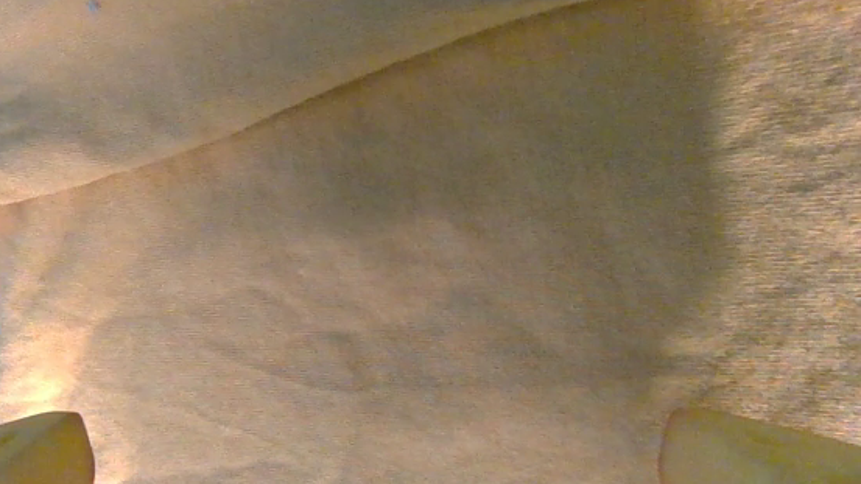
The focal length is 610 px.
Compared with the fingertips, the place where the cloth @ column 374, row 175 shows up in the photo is higher.
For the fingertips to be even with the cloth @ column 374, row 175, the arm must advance 3.7 centimeters.
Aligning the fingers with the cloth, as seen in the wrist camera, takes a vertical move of 2.9 centimeters up.
